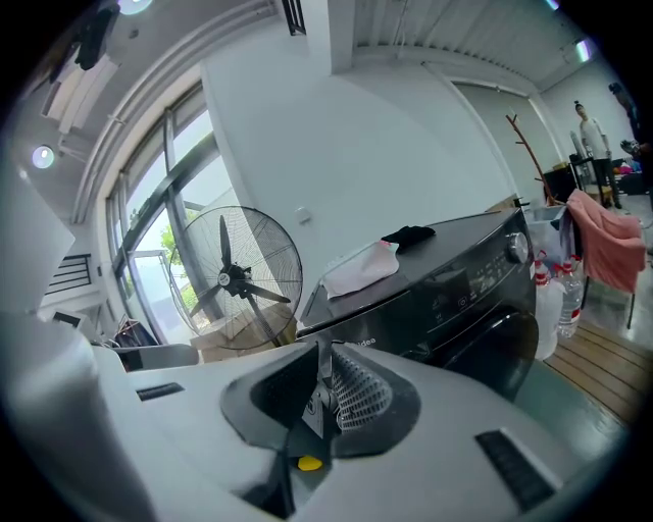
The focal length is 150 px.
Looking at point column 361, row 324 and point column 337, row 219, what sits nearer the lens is point column 361, row 324.
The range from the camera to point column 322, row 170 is 93.7 cm.
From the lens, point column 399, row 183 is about 92.4 cm away.
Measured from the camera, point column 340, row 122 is 88.3 cm away.
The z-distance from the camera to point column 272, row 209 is 99.0 cm.
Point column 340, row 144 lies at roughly 90.6 cm from the camera.
